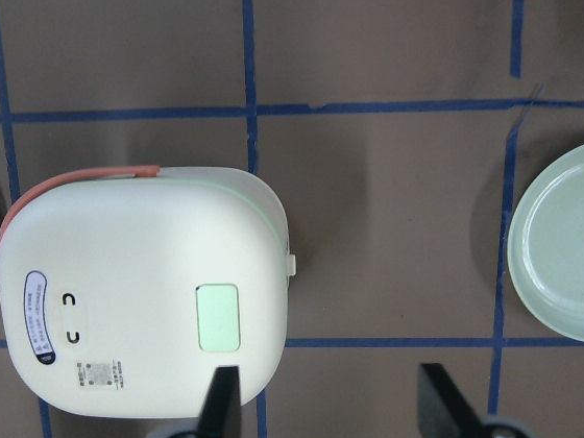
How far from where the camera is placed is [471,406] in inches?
20.05

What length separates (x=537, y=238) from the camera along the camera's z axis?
0.457m

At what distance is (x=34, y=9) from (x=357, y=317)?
16.88 inches

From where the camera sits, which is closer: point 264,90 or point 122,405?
point 122,405

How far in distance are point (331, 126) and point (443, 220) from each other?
0.143 meters

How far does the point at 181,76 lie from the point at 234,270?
0.238 metres

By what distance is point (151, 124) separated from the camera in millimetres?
464

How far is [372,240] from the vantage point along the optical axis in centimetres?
47.6

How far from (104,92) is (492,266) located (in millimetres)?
413

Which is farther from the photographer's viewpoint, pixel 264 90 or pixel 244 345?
pixel 264 90

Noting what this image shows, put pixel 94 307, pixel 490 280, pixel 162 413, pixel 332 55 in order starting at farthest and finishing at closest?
pixel 490 280 → pixel 332 55 → pixel 162 413 → pixel 94 307

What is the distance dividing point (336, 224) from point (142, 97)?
0.223 meters

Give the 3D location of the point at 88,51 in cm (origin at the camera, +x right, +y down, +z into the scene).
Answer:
(-19.2, -15.8, 45.3)

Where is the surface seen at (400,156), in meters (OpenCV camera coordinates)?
(0.104, -0.059, 0.458)

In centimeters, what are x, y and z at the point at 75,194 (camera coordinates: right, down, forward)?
(-13.2, -1.5, 29.6)

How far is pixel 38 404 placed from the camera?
0.543 meters

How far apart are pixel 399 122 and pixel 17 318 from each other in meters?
0.347

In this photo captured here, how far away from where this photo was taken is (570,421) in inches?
19.93

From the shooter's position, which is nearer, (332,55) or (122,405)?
(122,405)

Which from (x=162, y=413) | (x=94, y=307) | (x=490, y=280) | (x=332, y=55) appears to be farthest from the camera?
(x=490, y=280)

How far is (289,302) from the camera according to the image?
0.495m

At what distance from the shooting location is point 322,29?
438 mm

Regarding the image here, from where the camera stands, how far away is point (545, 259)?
461mm
